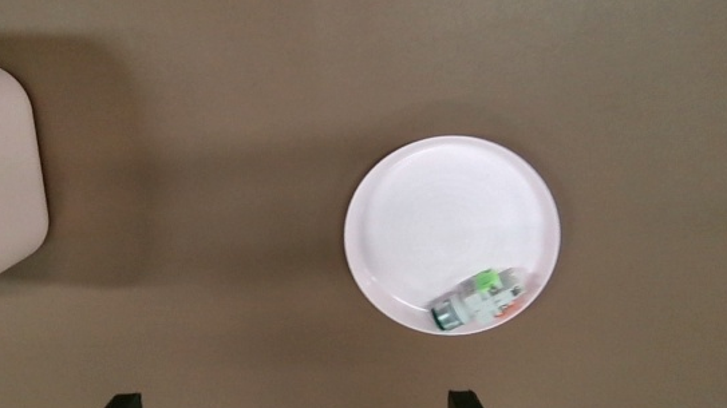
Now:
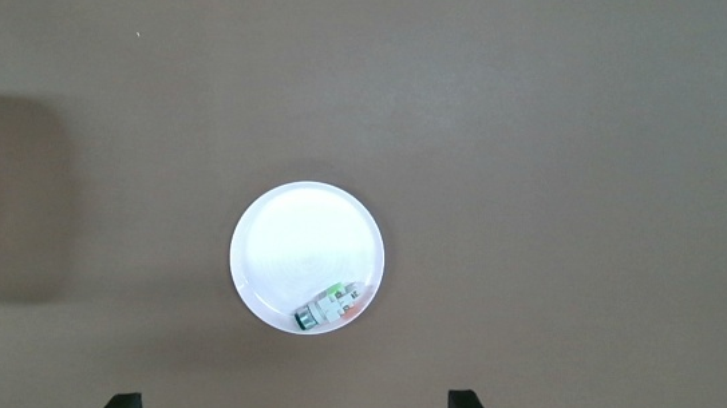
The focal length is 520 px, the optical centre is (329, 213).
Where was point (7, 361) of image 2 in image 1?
[96, 348]
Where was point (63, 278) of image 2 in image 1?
[145, 259]
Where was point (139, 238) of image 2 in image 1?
[230, 212]
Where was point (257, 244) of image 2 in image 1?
[380, 218]
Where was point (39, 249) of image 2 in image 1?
[115, 225]
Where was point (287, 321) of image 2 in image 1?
[420, 318]
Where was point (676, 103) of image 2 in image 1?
out of view
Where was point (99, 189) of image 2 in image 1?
[176, 151]
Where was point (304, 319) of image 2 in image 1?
[444, 317]
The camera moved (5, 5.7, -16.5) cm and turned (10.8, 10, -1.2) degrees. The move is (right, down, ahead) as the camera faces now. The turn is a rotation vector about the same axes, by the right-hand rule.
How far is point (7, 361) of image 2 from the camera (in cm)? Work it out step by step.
Same point in image 1: (96, 348)
Lens distortion: small
With the camera's turn undone = (96, 348) rotated by (-10.8, -10, 1.2) degrees = (-52, 474)
Parallax in y = 474 − 361 = 113 px
Pixels from centre = 474 − 213 = 261 px
Depth = (focal length × move down − pixels from centre × move ahead) / parallax = (520 × 5.7 − 261 × (-16.5)) / 113 = (2964 − (-4306.5)) / 113 = 7270.5 / 113 = 64.3 cm
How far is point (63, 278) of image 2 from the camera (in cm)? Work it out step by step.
Same point in image 1: (145, 259)
Lens distortion: small
With the camera's turn undone = (145, 259) rotated by (-10.8, -10, 1.2) degrees = (23, 364)
Parallax in y = 364 − 278 = 86 px
Pixels from centre = 364 − 213 = 151 px
Depth = (focal length × move down − pixels from centre × move ahead) / parallax = (520 × 5.7 − 151 × (-16.5)) / 86 = (2964 − (-2491.5)) / 86 = 5455.5 / 86 = 63.4 cm
